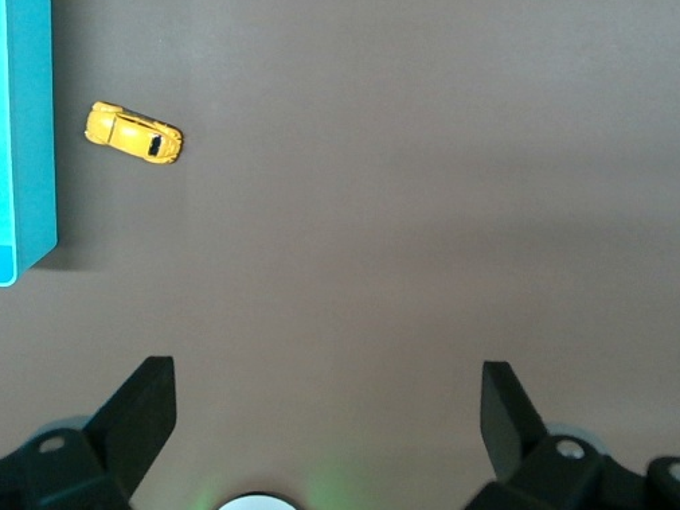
If the picture stays fixed, which way must the frame move to put the yellow beetle car near (131, 132) in the centre, right or left? left
Should the camera pan left to bring the yellow beetle car near (131, 132) to the centre of the shot? yes
